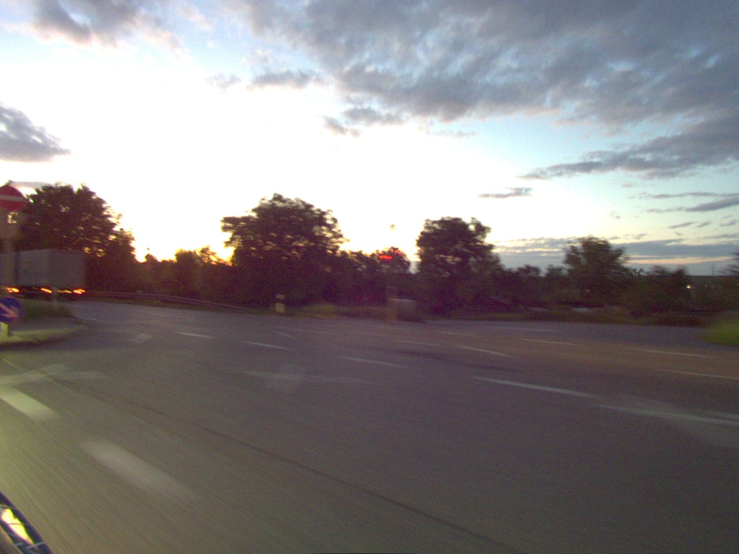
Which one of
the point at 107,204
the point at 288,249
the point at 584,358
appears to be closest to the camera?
the point at 584,358

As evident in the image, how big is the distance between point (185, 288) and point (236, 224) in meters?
32.1

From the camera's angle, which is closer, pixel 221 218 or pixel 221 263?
pixel 221 218

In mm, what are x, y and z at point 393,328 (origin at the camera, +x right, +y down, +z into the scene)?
(937, 1948, 17985)

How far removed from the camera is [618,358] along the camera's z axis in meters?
10.2

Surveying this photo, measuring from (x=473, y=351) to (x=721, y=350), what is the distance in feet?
22.9

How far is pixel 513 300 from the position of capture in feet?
235

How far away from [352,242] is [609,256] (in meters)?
35.1

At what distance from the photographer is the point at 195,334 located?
12792mm

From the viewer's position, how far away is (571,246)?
208 ft

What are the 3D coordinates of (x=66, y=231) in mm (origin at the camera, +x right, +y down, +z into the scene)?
(-30939, -4476, 46673)

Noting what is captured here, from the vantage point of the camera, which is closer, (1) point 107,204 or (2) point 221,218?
(2) point 221,218

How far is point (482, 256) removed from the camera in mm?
58369

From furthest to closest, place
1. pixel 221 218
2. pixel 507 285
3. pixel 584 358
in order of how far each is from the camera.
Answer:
pixel 507 285 → pixel 221 218 → pixel 584 358

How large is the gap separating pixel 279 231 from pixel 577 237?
51114 mm

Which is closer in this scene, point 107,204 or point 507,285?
point 107,204

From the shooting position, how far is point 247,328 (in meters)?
15.7

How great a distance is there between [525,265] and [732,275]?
2410 centimetres

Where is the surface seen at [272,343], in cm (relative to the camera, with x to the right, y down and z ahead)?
(-231, 155, 1095)

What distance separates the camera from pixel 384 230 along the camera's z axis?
20.7 m

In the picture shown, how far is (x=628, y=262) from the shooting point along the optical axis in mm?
62789

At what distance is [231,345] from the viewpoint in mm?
10488

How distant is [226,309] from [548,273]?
173ft
